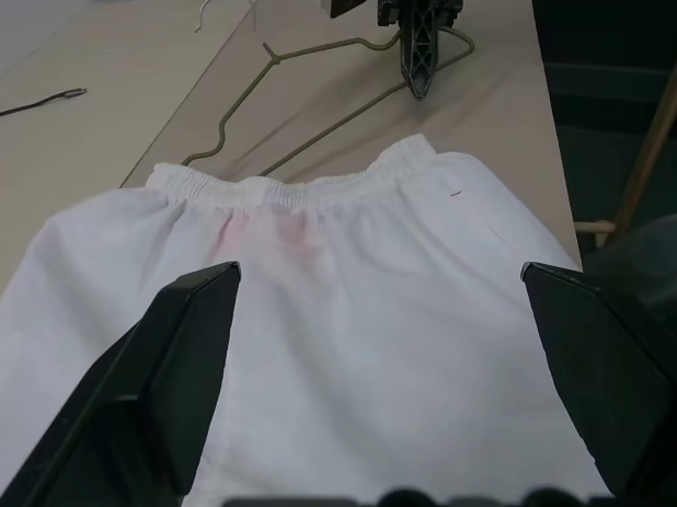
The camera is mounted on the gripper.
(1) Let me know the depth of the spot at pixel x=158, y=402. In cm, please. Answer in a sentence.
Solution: The spot at pixel x=158, y=402 appears at a camera distance of 6.2 cm.
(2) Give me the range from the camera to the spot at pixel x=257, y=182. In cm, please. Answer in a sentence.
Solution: The spot at pixel x=257, y=182 lies at roughly 35.3 cm from the camera.
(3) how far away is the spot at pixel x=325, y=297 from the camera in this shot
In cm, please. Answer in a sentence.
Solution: From where the picture was taken, the spot at pixel x=325, y=297 is about 27.7 cm away.
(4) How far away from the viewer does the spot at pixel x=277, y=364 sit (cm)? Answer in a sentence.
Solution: Along the camera's viewing axis, the spot at pixel x=277, y=364 is 25.3 cm out.
